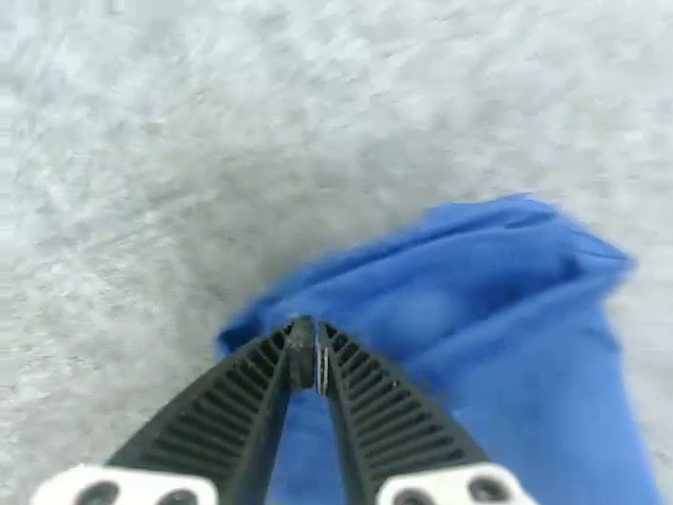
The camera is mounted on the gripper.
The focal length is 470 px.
need distance point x=43, y=265 to point x=217, y=319
(Unit: metres) Leave out the unit.
0.068
Does point x=431, y=41 appear deeper in the image than point x=43, y=265? Return a boolean.
True
Find the depth of point x=121, y=132. (Unit: metres) Leave out the unit.
0.191
is point x=129, y=234 further away than 0.42 m from cam
Return a boolean.
False
Estimate depth: point x=217, y=319. (Unit: metres) Leave out the unit.
0.192
